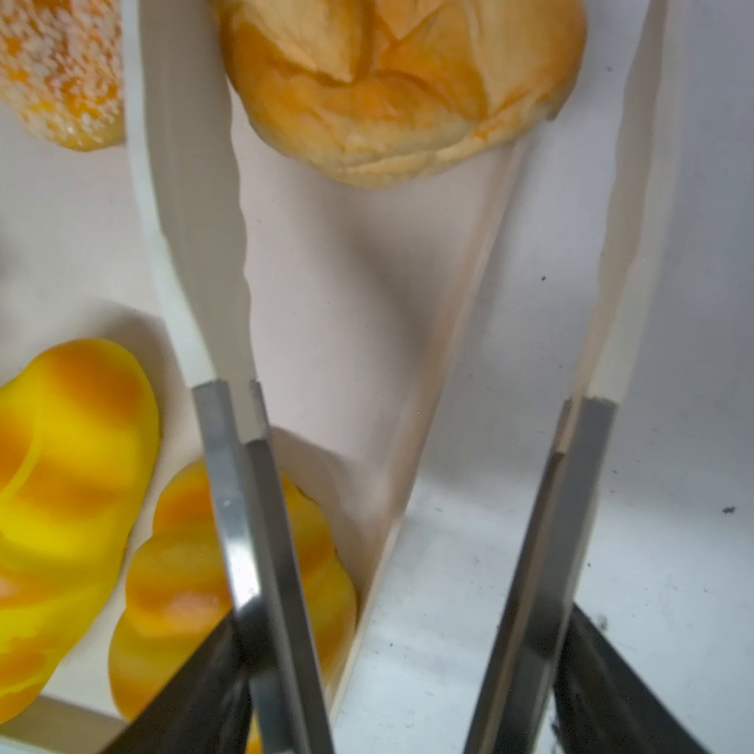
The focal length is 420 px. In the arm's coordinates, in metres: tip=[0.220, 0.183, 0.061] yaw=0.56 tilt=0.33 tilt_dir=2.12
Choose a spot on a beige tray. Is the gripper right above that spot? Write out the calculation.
Beige tray: pixel (366, 268)
Where the gripper would land: (398, 509)
Error right in the image ≈ -0.011 m
Error up in the image ≈ 0.077 m
Image right, in the arm's axes = (cos(yaw), sin(yaw)) = (cos(0.56), sin(0.56)) = (0.847, 0.531)
Image up, in the arm's axes = (-sin(yaw), cos(yaw)) = (-0.531, 0.847)
Move = error right × image right + error up × image up = -0.011 × (0.847, 0.531) + 0.077 × (-0.531, 0.847) = (-0.050, 0.059) m
Target = tip + move = (0.220, 0.183) + (-0.050, 0.059) = (0.170, 0.242) m
Length of the move = √((-0.050)² + 0.059²) = 0.077 m
Lined up (within 0.02 m)? 0.077 ≥ 0.02, so no
